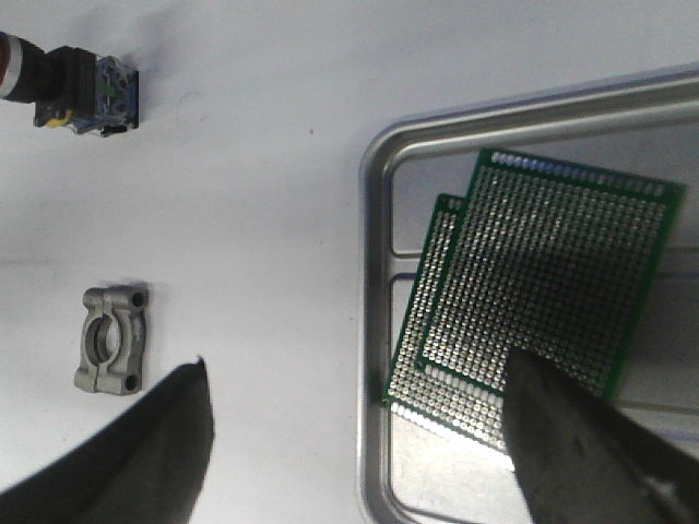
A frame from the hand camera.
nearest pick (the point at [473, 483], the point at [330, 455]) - The point at [473, 483]
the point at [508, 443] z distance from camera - 11.4 cm
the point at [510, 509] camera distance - 17.3 cm
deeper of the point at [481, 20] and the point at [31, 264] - The point at [31, 264]
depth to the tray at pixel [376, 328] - 20.1 cm
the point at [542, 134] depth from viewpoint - 17.7 cm
